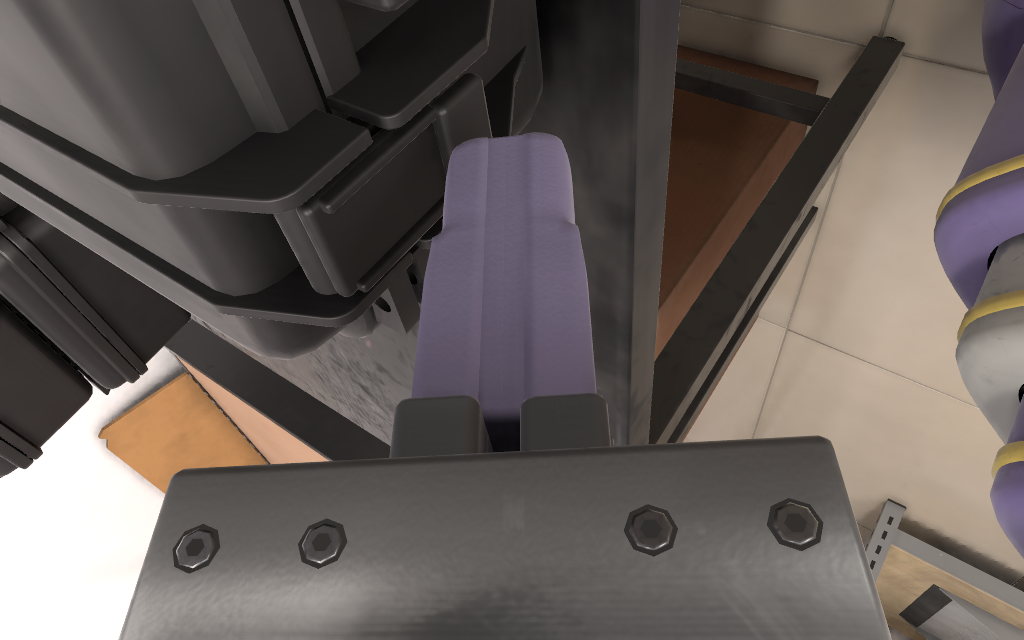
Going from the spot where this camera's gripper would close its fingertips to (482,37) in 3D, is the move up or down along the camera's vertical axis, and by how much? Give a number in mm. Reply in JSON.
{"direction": "up", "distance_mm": 27}

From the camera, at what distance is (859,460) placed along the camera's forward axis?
60.57 inches

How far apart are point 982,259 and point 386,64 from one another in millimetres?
440

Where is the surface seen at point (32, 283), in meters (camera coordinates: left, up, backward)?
(0.402, 0.031, -0.592)

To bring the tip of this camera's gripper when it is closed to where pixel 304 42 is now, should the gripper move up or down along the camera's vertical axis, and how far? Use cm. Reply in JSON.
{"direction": "up", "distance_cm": 2.0}

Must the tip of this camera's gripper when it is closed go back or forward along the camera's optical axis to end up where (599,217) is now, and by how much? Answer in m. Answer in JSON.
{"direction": "forward", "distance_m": 0.119}

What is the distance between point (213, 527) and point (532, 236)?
0.188ft

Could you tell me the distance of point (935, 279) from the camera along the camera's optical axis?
3.587ft

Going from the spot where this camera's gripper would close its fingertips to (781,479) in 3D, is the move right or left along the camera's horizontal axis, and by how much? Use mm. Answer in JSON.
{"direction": "right", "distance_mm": 26}

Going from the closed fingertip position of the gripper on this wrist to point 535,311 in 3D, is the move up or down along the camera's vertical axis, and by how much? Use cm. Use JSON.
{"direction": "down", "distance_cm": 2.6}

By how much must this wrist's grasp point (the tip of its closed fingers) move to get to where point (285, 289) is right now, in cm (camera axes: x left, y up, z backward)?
(4.6, -2.1, -1.5)

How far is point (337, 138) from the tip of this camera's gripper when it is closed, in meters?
0.031

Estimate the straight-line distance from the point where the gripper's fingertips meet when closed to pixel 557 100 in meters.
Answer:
0.101

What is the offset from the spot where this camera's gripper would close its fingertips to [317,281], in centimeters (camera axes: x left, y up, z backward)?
(3.7, -1.9, -0.7)

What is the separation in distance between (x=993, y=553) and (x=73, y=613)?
1.806m

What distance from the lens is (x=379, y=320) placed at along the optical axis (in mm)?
168

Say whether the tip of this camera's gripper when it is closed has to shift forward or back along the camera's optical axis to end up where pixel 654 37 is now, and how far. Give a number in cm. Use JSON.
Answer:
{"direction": "forward", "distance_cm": 6.5}

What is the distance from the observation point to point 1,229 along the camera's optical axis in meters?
0.566

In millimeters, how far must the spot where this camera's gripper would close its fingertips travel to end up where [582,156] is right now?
108

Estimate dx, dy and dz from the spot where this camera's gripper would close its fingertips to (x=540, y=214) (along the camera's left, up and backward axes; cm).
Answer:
(-0.4, -1.1, 2.1)
